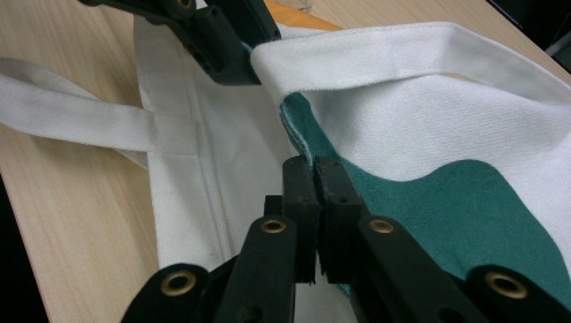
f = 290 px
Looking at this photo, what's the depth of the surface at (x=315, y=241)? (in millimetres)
It's 76 mm away.
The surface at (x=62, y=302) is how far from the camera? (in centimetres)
Estimated at 13.3 cm.
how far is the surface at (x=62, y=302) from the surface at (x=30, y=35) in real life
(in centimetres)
roughly 17.9 cm
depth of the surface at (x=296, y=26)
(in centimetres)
Its depth is about 17.5 cm.
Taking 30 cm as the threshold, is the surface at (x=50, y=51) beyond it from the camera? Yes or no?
No
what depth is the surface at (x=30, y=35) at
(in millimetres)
198 mm.
